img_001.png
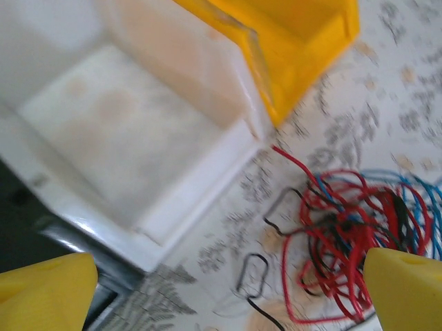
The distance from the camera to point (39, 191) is 11.6 centimeters.
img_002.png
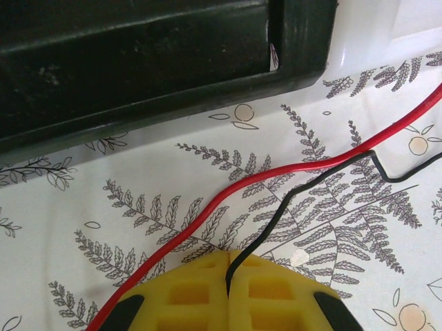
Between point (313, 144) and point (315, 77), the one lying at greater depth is point (313, 144).
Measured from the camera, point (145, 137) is 9.8 centimeters away.
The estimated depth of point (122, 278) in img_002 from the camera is 9.1 centimeters.
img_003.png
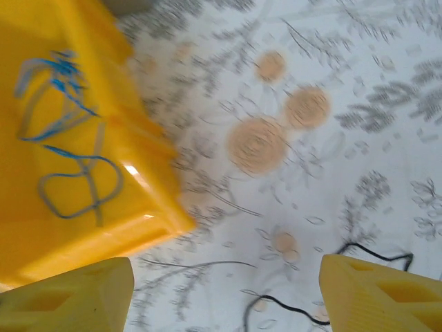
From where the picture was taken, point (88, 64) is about 12.6 centimeters away.
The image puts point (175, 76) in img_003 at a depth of 20.1 centimeters.
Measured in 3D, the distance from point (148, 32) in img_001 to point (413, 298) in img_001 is 19.9 centimeters.
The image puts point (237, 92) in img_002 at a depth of 7.1 centimeters.
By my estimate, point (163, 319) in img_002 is 6.0 centimeters from the camera.
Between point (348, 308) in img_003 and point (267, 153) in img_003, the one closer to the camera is point (348, 308) in img_003.
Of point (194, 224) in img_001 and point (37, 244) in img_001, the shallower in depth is point (37, 244) in img_001.
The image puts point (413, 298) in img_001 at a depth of 7.0 centimeters.
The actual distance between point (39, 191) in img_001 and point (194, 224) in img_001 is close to 10.0 centimeters.
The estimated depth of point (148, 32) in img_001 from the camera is 18.4 centimeters.
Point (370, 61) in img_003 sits 17.2 centimeters from the camera.
